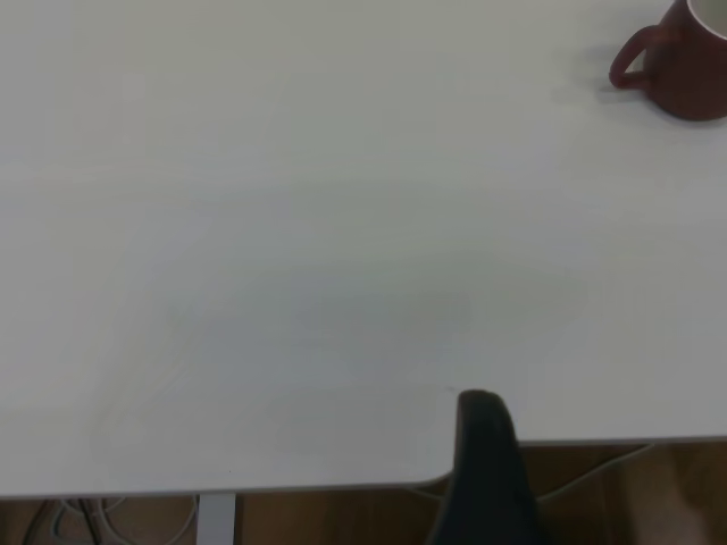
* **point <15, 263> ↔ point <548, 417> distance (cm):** 39.7
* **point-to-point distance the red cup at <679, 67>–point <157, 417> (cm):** 46.3
